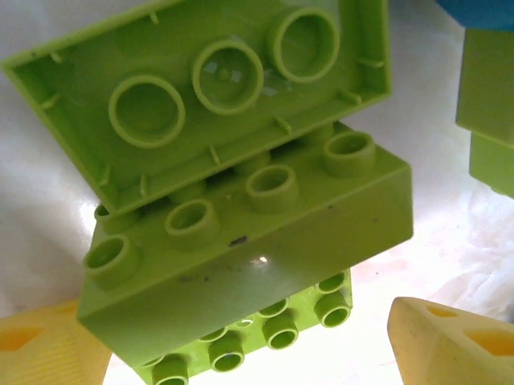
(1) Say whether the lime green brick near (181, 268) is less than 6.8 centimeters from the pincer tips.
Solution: Yes
